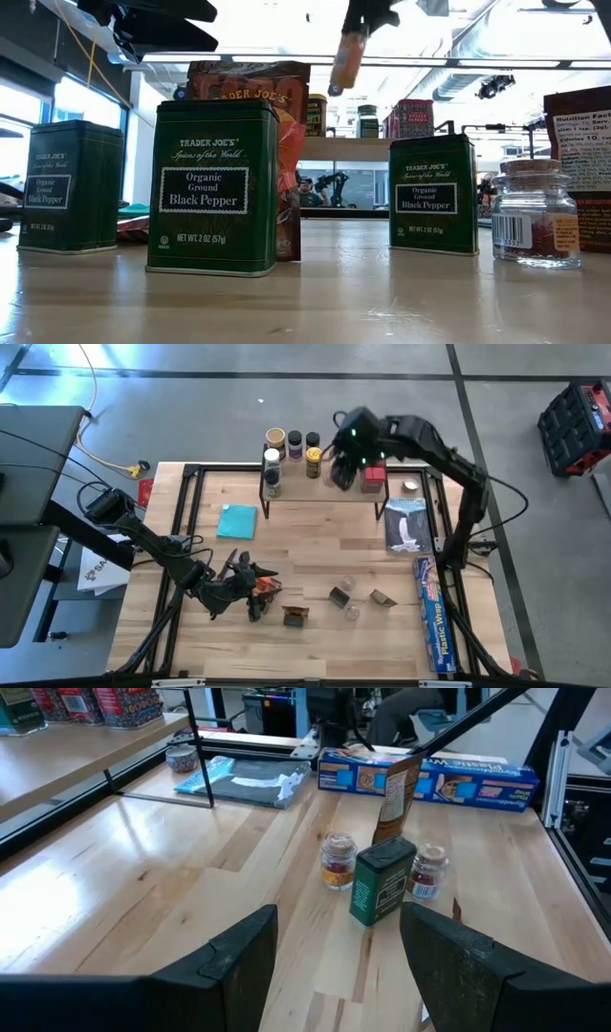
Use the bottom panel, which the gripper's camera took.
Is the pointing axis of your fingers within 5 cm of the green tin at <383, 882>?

No

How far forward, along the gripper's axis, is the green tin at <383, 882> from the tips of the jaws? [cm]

17.1

